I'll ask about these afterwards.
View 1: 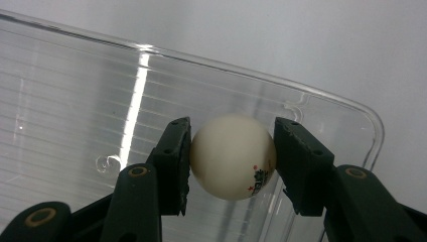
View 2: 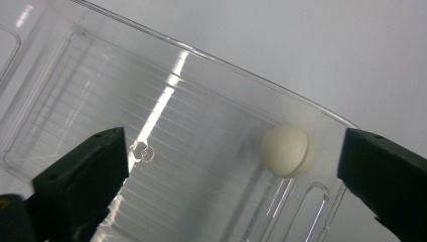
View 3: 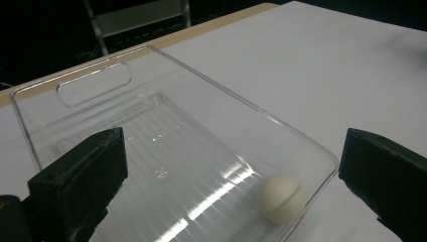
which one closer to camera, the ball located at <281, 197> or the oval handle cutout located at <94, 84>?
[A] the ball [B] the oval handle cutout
[A] the ball
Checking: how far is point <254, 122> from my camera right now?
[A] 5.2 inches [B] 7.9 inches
[B] 7.9 inches
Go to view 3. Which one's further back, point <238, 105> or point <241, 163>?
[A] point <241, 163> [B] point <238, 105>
[A] point <241, 163>
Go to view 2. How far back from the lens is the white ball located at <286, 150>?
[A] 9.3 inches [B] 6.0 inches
[B] 6.0 inches
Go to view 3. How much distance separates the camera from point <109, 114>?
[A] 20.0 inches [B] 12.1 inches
[B] 12.1 inches
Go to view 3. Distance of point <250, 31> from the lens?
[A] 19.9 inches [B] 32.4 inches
[A] 19.9 inches
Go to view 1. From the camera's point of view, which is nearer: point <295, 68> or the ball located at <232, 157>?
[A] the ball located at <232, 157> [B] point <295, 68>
[A] the ball located at <232, 157>
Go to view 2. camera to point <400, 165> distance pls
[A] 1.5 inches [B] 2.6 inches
[B] 2.6 inches
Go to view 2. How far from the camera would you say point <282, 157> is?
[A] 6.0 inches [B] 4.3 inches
[A] 6.0 inches
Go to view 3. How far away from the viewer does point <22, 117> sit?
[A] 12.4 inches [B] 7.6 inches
[B] 7.6 inches
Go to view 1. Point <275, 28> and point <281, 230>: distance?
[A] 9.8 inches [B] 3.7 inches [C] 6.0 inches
[C] 6.0 inches
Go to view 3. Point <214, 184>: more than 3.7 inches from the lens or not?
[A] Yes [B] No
[A] Yes
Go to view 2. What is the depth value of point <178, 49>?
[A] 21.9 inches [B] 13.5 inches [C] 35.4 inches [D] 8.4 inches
[D] 8.4 inches
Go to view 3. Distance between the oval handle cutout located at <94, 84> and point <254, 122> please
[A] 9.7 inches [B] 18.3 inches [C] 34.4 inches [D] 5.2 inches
[A] 9.7 inches
